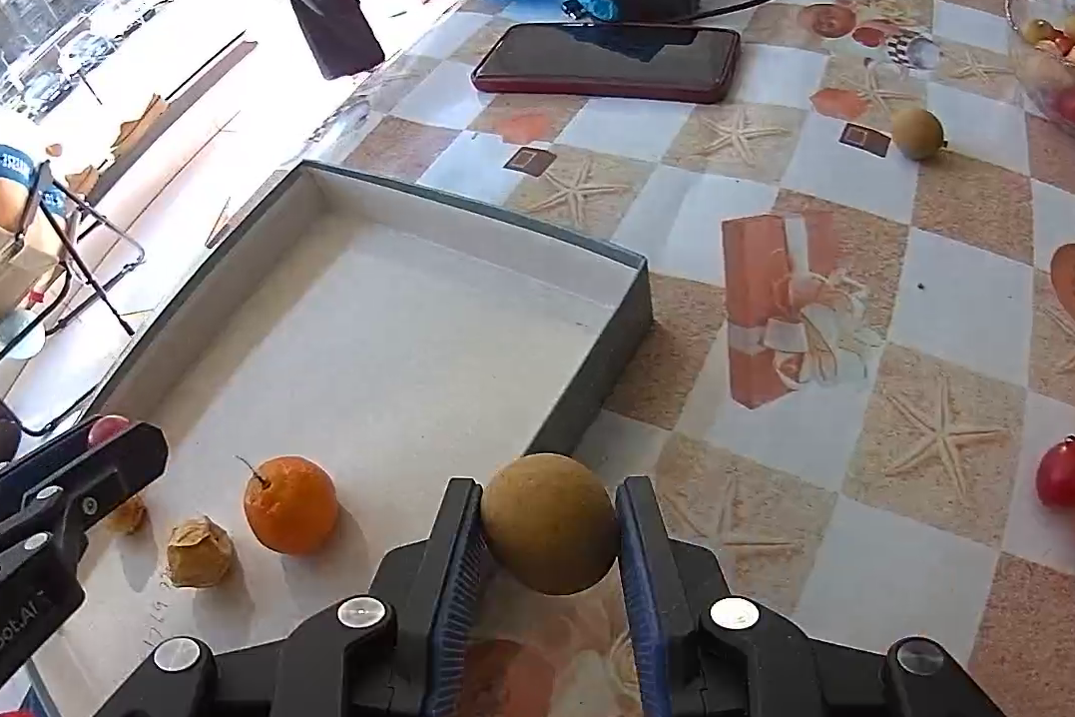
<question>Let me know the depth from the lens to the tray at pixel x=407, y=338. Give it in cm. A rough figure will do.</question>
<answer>26 cm.</answer>
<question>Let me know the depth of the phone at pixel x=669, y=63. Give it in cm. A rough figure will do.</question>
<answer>33 cm.</answer>
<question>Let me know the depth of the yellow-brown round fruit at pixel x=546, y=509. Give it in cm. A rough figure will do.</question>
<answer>10 cm.</answer>
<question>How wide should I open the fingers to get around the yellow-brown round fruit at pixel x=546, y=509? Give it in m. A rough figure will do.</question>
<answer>0.02 m.</answer>
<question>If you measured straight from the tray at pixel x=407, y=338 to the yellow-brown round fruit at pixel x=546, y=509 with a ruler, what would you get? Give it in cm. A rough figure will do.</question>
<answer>17 cm.</answer>
